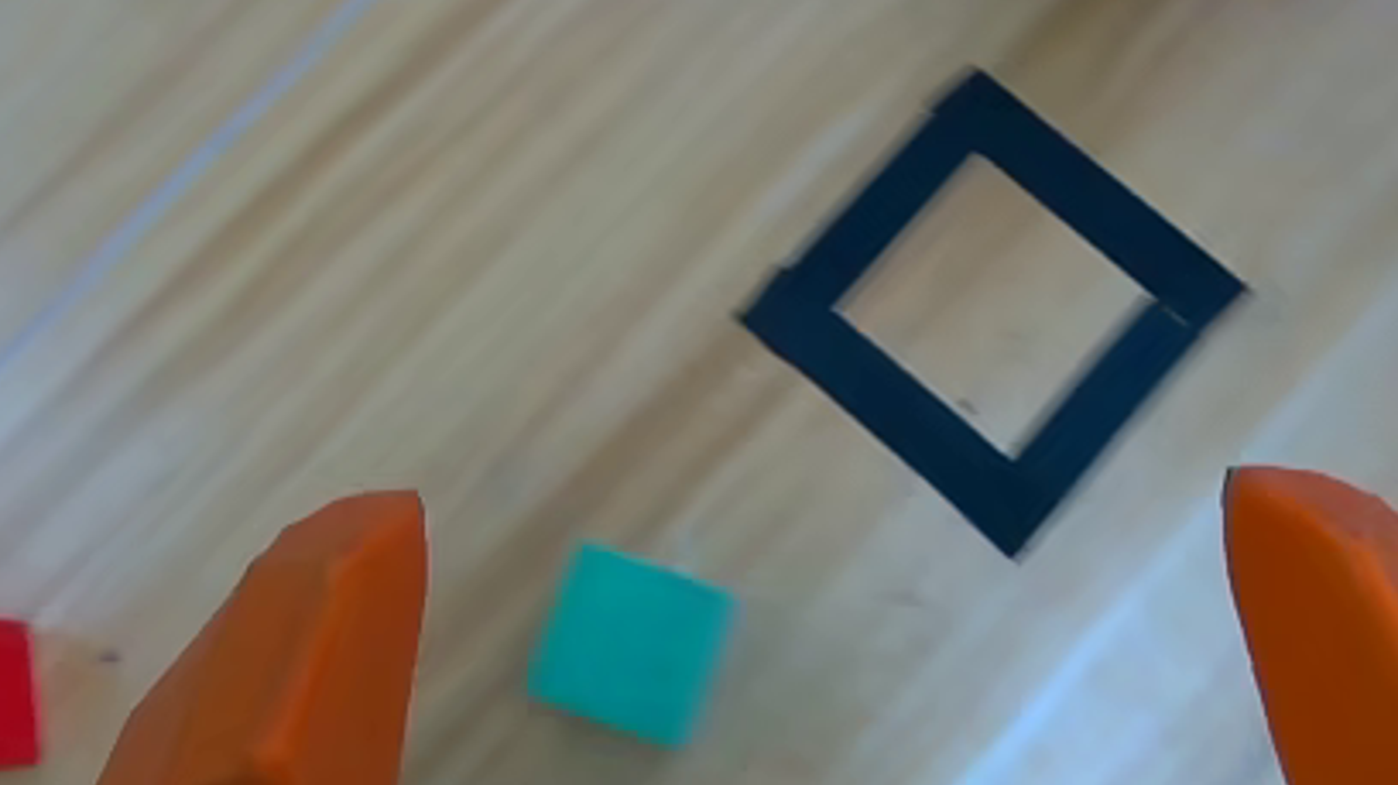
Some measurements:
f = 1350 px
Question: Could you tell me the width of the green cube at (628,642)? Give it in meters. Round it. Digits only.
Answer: 0.04

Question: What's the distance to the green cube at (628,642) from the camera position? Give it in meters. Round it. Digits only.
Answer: 0.33

